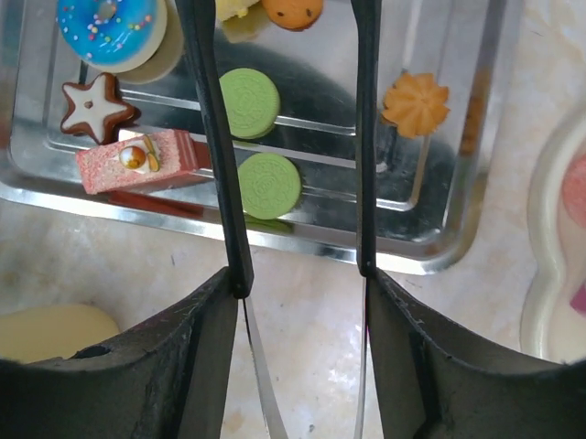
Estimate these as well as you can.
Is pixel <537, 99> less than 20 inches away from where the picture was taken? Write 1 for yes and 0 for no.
1
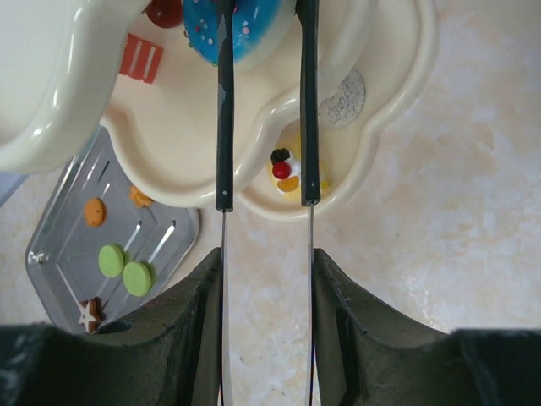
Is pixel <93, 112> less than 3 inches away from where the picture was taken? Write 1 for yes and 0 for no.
0
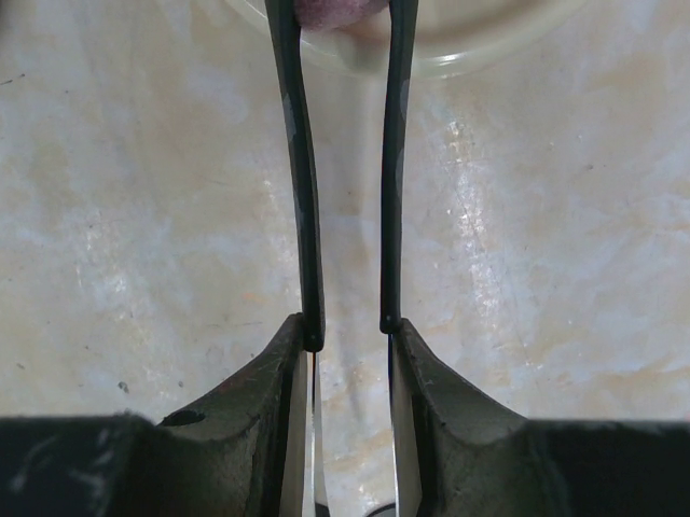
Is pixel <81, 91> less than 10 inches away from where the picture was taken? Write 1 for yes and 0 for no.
1
